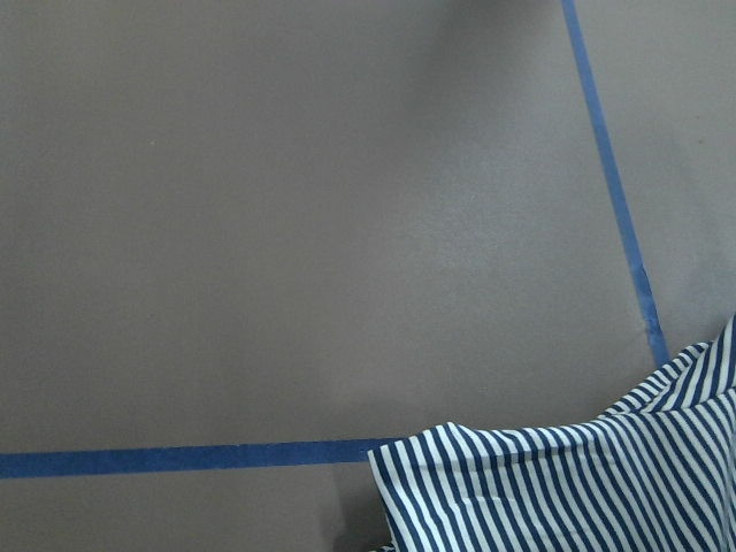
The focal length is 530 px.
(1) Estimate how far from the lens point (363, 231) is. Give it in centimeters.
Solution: ~29.0 centimeters
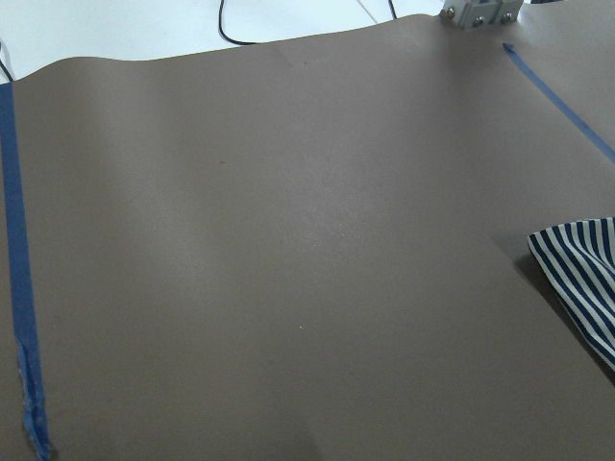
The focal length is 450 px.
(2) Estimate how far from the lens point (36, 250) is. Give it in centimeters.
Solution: ~24.0 centimeters
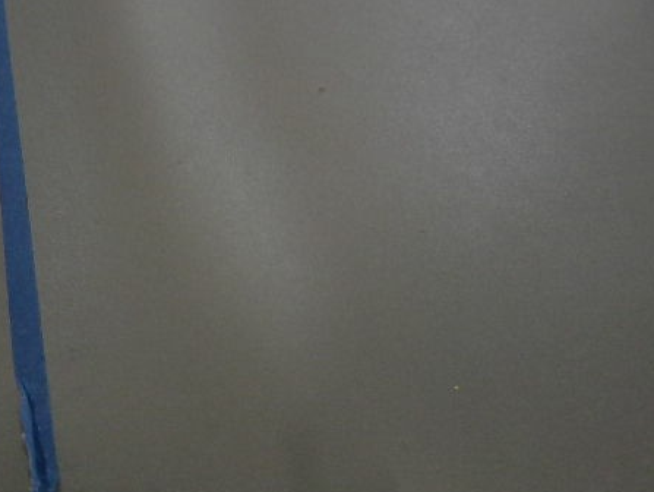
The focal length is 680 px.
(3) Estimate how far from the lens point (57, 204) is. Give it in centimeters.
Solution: ~24.2 centimeters
